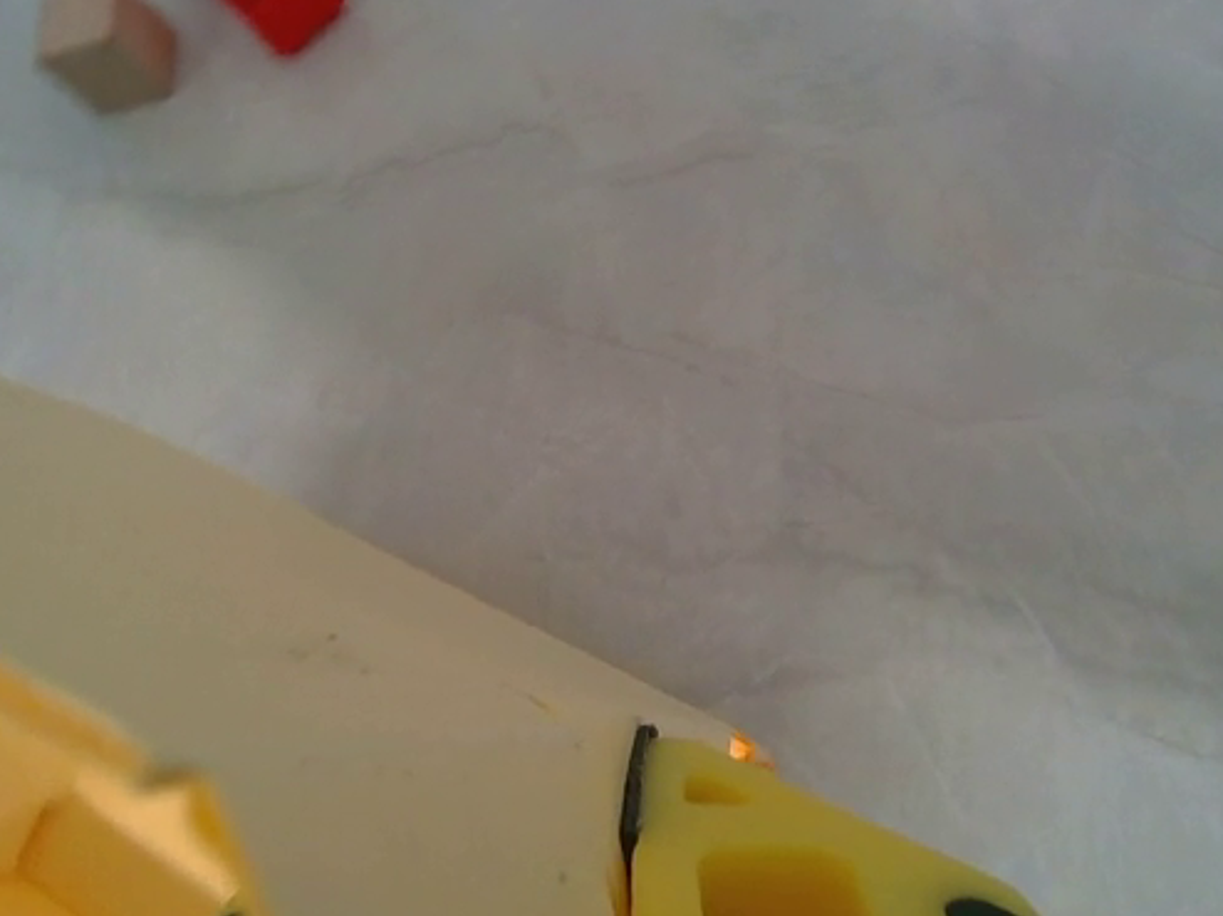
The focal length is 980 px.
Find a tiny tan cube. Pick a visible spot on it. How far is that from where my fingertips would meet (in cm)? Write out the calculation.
Where the fingertips would meet: pixel (620, 795), depth ~ 9.3 cm
Tiny tan cube: pixel (107, 43), depth ~ 30.6 cm
Ahead = object depth - fingertip depth = 30.6 - 9.3 = 21.3 cm
Right of the fingertips ~ -16.0 cm
Down from the fingertips ~ -15.8 cm
Distance = sqrt(ahead**2 + right**2 + down**2) = sqrt(21.3**2 + (-16.0)**2 + (-15.8)**2) = 31.0 cm
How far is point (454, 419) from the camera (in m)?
0.265
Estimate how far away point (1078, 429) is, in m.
0.223
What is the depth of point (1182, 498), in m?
0.213
